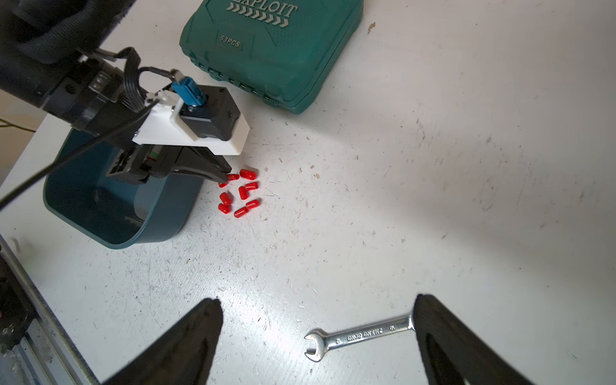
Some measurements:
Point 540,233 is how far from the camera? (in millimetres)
210 mm

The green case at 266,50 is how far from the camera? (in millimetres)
287 mm

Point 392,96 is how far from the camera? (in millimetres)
283 mm

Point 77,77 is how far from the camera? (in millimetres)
167 mm

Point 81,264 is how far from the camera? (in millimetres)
361 mm

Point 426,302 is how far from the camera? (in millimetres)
87 mm

